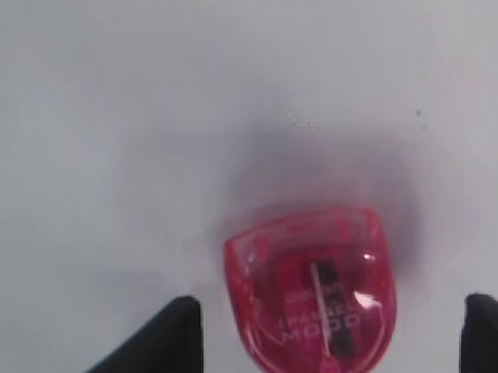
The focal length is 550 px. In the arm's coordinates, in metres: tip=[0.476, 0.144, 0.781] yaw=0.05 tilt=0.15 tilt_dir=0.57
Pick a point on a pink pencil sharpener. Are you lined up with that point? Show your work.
Pink pencil sharpener: at (308, 309)
Where the gripper would land: (333, 333)
Error right in the image ≈ -0.006 m
Error up in the image ≈ 0.006 m
Image right, in the arm's axes = (cos(yaw), sin(yaw)) = (cos(0.05), sin(0.05)) = (0.999, 0.050)
Image up, in the arm's axes = (-sin(yaw), cos(yaw)) = (-0.050, 0.999)
Move = error right × image right + error up × image up = -0.006 × (0.999, 0.050) + 0.006 × (-0.050, 0.999) = (-0.006, 0.006) m
New position = tip + move = (0.476, 0.144) + (-0.006, 0.006) = (0.470, 0.150) m
Distance to move = √((-0.006)² + 0.006²) = 0.008 m
Lined up (within 0.02 m)? 0.008 < 0.02, so yes
